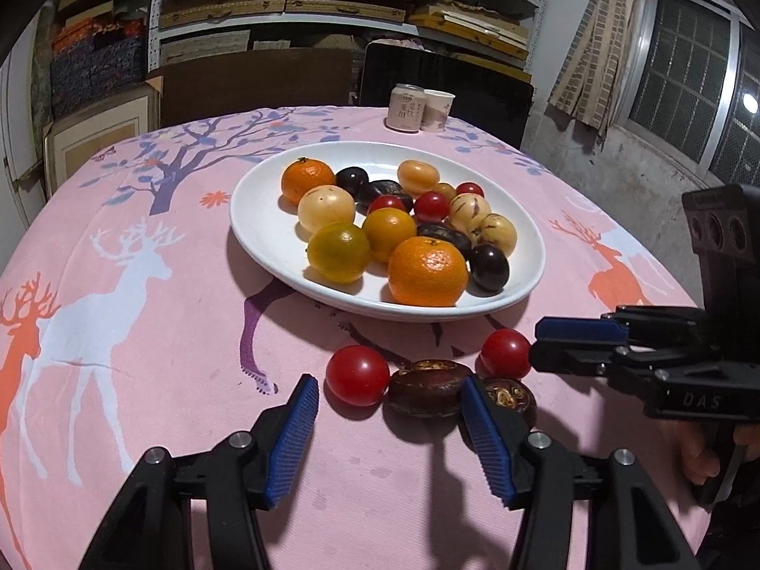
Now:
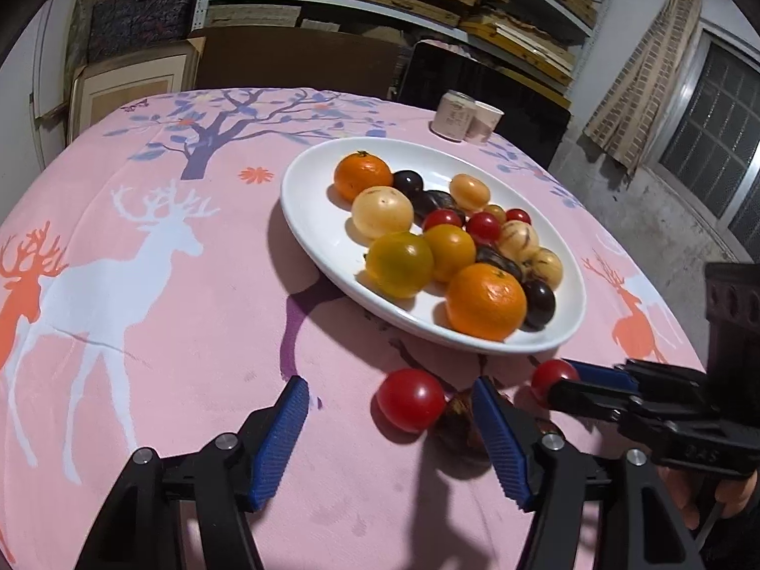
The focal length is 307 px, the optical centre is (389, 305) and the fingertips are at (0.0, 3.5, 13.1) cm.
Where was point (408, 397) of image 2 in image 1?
[351, 372]
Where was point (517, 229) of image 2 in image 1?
[465, 201]
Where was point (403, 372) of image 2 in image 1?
[346, 349]
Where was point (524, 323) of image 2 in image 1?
[477, 288]
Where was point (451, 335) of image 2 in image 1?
[398, 308]
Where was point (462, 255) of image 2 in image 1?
[399, 232]
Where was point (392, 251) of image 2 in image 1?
[326, 241]
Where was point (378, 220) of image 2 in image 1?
[319, 217]
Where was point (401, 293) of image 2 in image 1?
[344, 279]
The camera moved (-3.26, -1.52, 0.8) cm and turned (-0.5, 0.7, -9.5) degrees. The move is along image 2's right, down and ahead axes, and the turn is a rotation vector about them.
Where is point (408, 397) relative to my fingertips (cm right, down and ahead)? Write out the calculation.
Same point in image 1: (351, 372)
Lens distortion: small
Corrected for the turn = (351, 372) rotated by (0.5, -0.7, 9.5) degrees = (337, 362)
Parallax in x = 337 - 408 = -71 px
Pixels from centre = 337 - 389 = -52 px
Depth = (focal length · move right - pixels from centre · move ahead) / parallax = (307 · (-3.26) - (-52) · 0.8) / (-71) = (-1000.82 - (-41.6)) / (-71) = -959.22 / (-71) = 13.5 cm
Right of the camera ≈ 0.9 cm
Down from the camera ≈ 4.2 cm
From the fingertips = (right, down, depth) - fingertips = (0.9, 4.2, 13.5) - (0.0, 3.5, 13.1) = (0.9, 0.7, 0.4) cm
Between the fingers? yes
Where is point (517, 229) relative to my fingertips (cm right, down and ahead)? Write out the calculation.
Same point in image 1: (465, 201)
Lens distortion: too large to triangulate
Depth ≈ 23.9 cm
Right of the camera ≈ 10.9 cm
Down from the camera ≈ -6.5 cm
From the fingertips = (right, down, depth) - fingertips = (10.9, -6.5, 23.9) - (0.0, 3.5, 13.1) = (10.9, -10.0, 10.8) cm
Between the fingers? no
